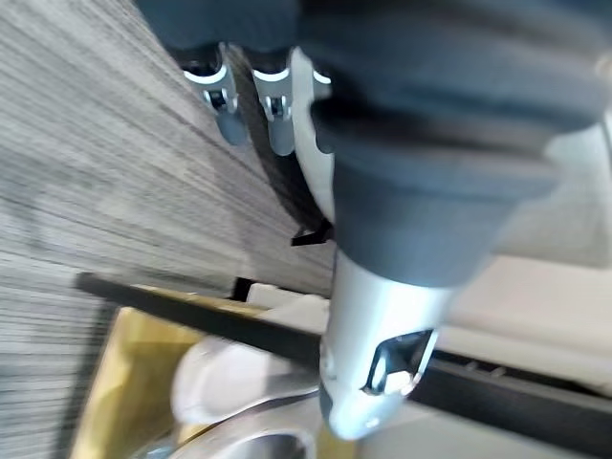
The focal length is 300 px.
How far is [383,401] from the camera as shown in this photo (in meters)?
0.129

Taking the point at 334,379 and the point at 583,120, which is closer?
the point at 583,120

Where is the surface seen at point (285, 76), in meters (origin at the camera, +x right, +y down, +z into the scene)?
(-0.013, -0.080, 0.140)

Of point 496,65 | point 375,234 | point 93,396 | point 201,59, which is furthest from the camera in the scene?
point 93,396

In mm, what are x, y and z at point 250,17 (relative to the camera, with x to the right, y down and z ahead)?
(-15, -54, 71)

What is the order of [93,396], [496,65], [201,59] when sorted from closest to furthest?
[496,65], [201,59], [93,396]

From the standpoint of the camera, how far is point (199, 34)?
0.258 feet

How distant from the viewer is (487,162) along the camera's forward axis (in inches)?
2.37

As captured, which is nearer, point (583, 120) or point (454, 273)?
point (583, 120)

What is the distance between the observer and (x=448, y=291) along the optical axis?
0.299 ft

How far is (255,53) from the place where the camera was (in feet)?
0.387

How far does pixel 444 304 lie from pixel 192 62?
0.413 feet

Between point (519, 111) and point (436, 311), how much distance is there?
0.060m

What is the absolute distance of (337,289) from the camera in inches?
4.16

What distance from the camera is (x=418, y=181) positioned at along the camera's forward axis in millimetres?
65

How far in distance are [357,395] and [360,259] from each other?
2.82 inches

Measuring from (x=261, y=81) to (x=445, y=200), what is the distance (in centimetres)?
11.3

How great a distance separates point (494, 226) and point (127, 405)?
483mm

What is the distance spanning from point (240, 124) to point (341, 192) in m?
0.112

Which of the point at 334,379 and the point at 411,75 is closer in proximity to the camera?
the point at 411,75

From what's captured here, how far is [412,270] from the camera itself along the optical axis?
0.082m

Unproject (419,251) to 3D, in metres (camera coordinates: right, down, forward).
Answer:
(0.028, 0.001, 0.078)

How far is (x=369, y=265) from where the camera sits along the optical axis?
0.285ft
